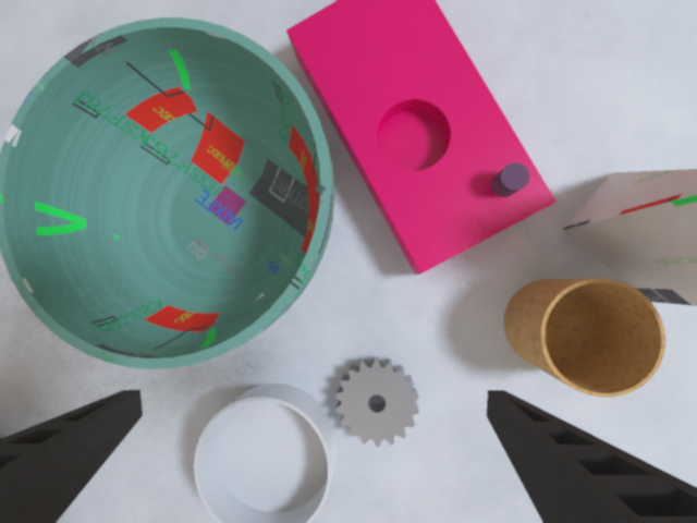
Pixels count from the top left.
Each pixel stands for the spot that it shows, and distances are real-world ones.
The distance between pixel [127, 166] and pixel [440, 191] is 0.186 m.
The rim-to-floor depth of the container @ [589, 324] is 0.048 m.
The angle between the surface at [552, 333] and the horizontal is 0°.
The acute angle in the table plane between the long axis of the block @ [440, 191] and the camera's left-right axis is 62°.
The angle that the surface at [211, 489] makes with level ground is 89°.
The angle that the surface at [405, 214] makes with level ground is 0°.
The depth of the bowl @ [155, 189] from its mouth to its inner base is 0.070 m.
